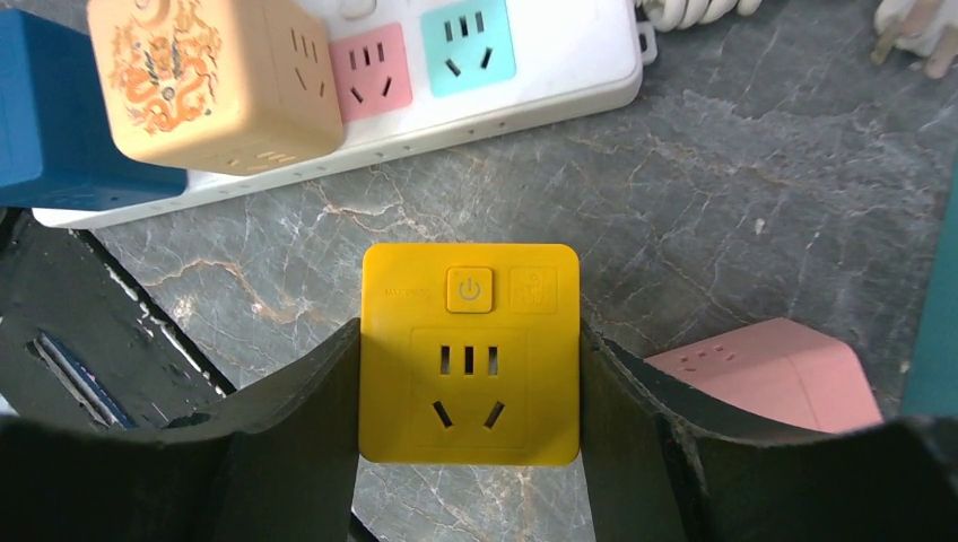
If the white power strip and the blue cube @ (64, 168) were both pushed rightward across the camera's view, which of the blue cube @ (64, 168) or the white power strip would be in the lead?
1. the white power strip 2. the blue cube
Answer:
1.
Setting something down next to the white power strip but not between the white power strip and the blue cube @ (64, 168), which side of the white power strip should it go, right or left?
1. left 2. right
Answer:
2.
If this photo were flipped upside down, would the white power strip appear below the yellow plug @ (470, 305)?
1. yes 2. no
Answer:
1.
If a printer prints this photo starting from its bottom edge, which of the white power strip or the yellow plug gets printed first?
1. the yellow plug 2. the white power strip
Answer:
1.
